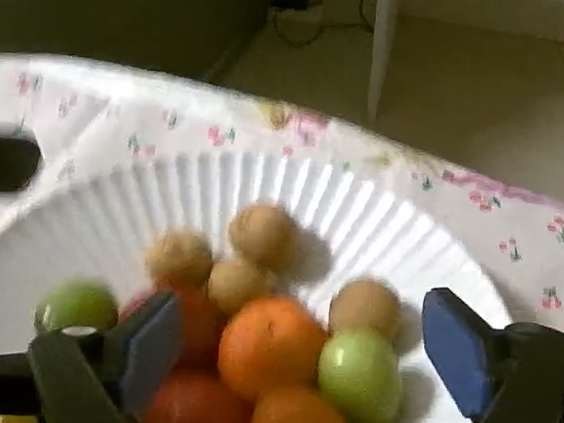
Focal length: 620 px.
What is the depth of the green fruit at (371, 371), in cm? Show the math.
Real size ≈ 2.6 cm
Opposite edges: (336, 407), (393, 350)
Size in pixels = sqrt((393 - 336)^2 + (407 - 350)^2) = 81 px
Depth = focal length * real size / size in pixels = 620 * 2.6 / 81 = 19.9 cm
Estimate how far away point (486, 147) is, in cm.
91.7
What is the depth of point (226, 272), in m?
0.231
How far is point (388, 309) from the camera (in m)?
0.211
